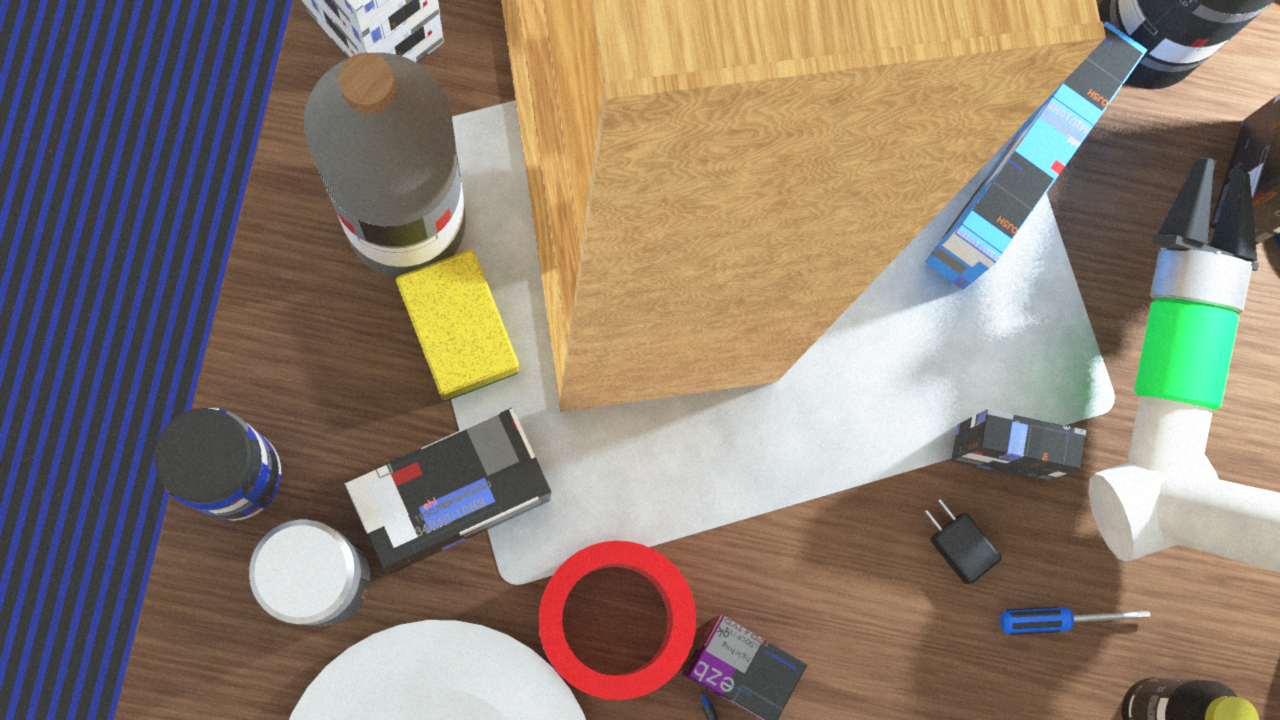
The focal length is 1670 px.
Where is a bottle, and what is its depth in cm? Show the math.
Pixel: (388, 160)
Edge pixels: (325, 186), (454, 135)
Span in pixels = √((454 − 325)² + (186 − 135)²) = 139 px
Real span ≈ 8.4 cm
Depth = focal length × real span / span in pixels = 1670 × 8.4 / 139 = 100.9 cm
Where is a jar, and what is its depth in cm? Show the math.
Pixel: (217, 464)
Edge pixels: (199, 509), (237, 416)
Span in pixels = √((237 − 199)² + (509 − 416)²) = 100 px
Real span ≈ 6.4 cm
Depth = focal length × real span / span in pixels = 1670 × 6.4 / 100 = 106.9 cm
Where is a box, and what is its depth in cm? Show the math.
Pixel: (744, 669)
Edge pixels: (699, 643), (789, 695)
Span in pixels = √((789 − 699)² + (695 − 643)²) = 104 px
Real span ≈ 7.0 cm
Depth = focal length × real span / span in pixels = 1670 × 7.0 / 104 = 112.4 cm
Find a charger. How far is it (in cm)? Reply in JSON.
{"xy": [964, 546], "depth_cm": 119.3}
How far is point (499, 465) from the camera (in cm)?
112.3
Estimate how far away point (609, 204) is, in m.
0.65
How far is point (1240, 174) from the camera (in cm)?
115.9
